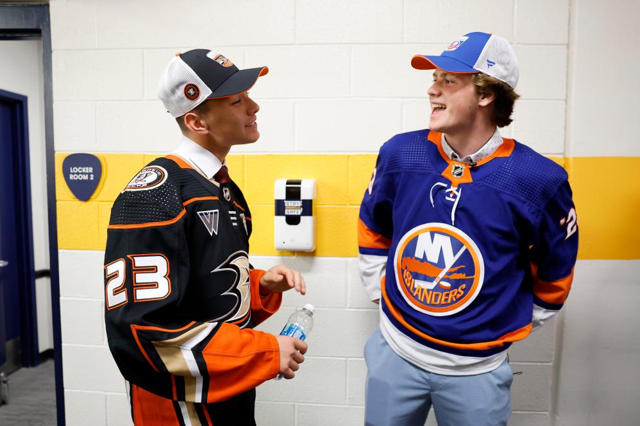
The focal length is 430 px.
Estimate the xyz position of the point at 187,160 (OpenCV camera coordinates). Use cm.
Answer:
(-34, -14, 110)

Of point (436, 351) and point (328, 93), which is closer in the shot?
point (436, 351)

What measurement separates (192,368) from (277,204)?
2.92 ft

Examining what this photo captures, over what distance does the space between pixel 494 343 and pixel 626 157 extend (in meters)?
1.05

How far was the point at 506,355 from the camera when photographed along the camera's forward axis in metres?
1.31

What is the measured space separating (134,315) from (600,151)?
69.1 inches

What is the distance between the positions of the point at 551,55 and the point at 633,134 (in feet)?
1.46

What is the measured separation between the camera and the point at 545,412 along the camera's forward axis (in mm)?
1809

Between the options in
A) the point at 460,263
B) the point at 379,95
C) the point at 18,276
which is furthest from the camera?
the point at 18,276

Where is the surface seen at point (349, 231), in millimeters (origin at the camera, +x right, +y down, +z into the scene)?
(122, 77, 1795)

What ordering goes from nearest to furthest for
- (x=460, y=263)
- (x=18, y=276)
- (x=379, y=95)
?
(x=460, y=263)
(x=379, y=95)
(x=18, y=276)

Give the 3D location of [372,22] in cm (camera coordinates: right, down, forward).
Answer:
(21, -76, 171)

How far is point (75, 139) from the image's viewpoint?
1.86 meters

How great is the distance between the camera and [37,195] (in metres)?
3.34

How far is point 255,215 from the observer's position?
1817 mm

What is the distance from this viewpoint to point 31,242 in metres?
3.22

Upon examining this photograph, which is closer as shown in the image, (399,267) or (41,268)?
(399,267)

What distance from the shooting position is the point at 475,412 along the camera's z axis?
1.21 m

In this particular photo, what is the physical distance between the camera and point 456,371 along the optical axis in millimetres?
1231

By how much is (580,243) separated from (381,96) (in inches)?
39.3

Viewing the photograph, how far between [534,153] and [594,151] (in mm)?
637

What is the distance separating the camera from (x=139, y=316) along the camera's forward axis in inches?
35.0

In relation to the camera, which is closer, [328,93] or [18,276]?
[328,93]
